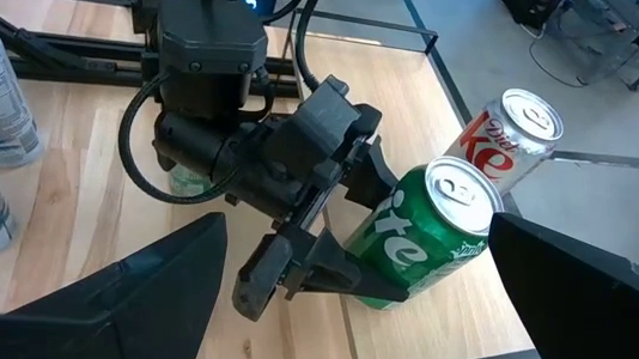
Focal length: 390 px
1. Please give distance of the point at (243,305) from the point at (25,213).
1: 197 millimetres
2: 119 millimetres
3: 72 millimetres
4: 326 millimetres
4
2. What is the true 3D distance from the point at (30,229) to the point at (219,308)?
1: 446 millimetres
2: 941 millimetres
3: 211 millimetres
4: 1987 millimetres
3
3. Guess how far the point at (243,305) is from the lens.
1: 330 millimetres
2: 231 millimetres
2
